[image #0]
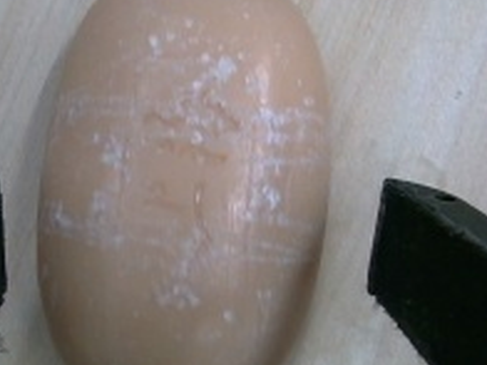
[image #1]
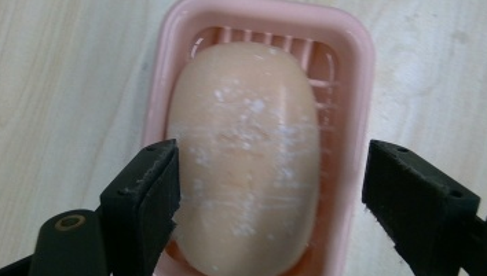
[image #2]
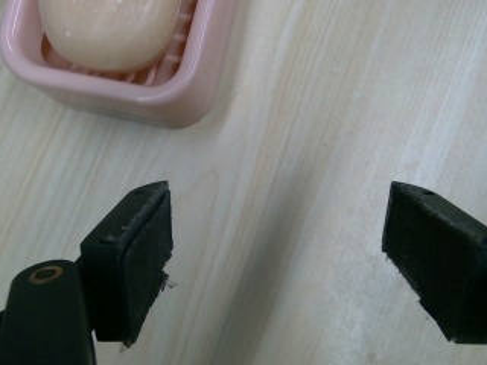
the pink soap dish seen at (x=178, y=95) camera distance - 0.128m
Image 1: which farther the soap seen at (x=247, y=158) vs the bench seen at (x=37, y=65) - The bench
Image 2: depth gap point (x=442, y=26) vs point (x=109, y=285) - 0.087m
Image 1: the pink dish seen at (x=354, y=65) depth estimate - 0.115m
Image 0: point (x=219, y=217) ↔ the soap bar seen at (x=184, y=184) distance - 0.009m
